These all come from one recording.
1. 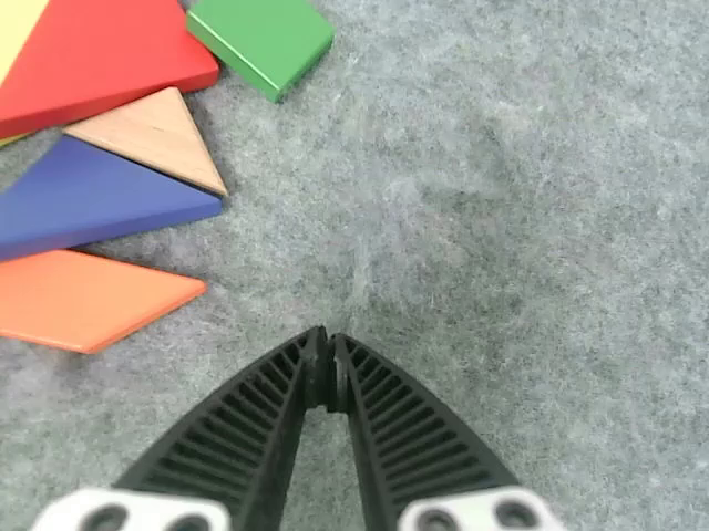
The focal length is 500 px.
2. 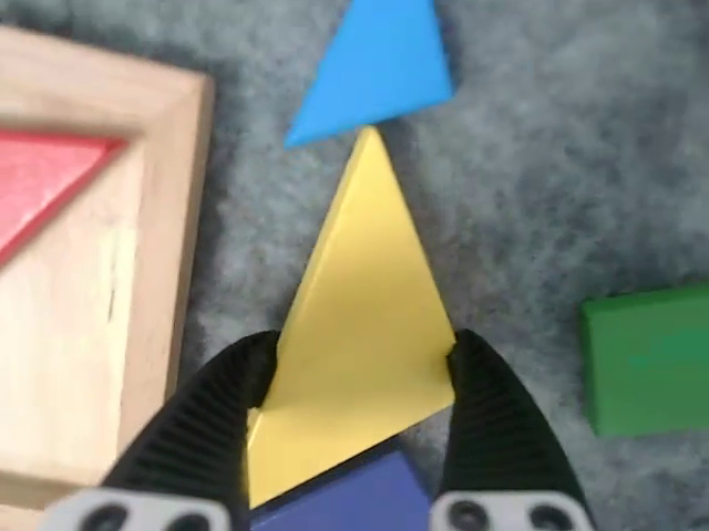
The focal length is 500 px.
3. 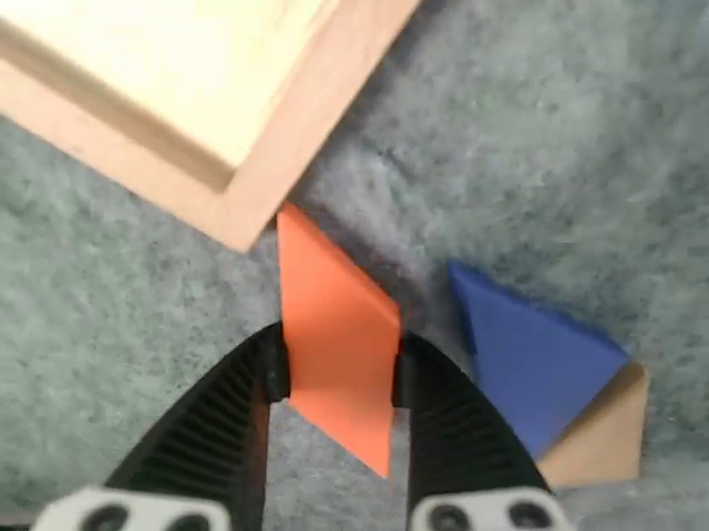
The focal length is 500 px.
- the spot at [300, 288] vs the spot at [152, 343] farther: The spot at [152, 343].
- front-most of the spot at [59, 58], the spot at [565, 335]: The spot at [59, 58].
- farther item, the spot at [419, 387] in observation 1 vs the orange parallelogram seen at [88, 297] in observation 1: The orange parallelogram seen at [88, 297] in observation 1.
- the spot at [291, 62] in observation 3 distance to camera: 89 millimeters.
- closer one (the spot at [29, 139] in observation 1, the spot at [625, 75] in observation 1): The spot at [29, 139] in observation 1.
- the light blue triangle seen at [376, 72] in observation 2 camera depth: 94 millimeters.
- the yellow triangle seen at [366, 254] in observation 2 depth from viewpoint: 104 millimeters.
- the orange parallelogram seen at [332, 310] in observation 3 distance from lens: 106 millimeters.
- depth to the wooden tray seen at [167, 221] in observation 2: 103 millimeters.
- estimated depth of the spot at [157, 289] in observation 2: 108 millimeters.
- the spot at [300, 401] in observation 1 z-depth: 111 millimeters.
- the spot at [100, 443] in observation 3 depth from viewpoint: 146 millimeters.
